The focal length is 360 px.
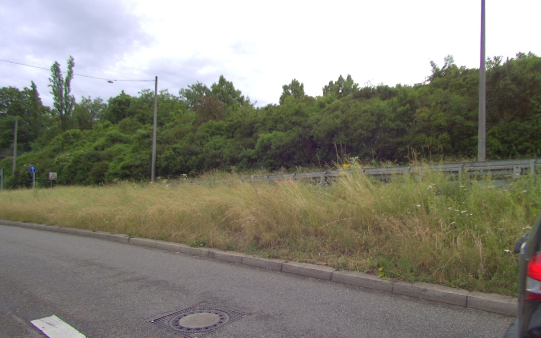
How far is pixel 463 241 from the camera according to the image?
5317 millimetres

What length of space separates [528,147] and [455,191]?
16560mm

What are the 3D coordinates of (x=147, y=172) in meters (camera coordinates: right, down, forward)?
(-13.57, 0.44, 40.45)

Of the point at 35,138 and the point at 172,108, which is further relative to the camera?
the point at 35,138

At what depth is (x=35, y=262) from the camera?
7429 mm

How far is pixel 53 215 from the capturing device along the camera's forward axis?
1279cm

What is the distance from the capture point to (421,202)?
6.25 metres

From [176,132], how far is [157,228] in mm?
35090

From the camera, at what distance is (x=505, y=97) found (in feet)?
62.5

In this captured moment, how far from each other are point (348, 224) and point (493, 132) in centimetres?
1745

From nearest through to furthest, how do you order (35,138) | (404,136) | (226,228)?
(226,228), (404,136), (35,138)

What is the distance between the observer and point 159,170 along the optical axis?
125ft

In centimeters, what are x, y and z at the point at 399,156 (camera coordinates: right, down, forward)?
(862, -81, 2354)

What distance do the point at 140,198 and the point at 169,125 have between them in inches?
1574

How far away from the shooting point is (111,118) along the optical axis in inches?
2799

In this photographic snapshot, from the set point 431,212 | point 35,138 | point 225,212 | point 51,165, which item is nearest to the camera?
point 431,212

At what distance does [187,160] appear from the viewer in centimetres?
3524

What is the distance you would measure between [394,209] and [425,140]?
17.3 meters

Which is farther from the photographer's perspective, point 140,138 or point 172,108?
point 172,108

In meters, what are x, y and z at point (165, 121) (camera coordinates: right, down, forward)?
(-15.43, -6.77, 54.20)

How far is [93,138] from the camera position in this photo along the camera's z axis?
192 ft

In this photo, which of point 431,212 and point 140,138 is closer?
point 431,212

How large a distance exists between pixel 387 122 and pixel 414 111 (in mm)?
1990
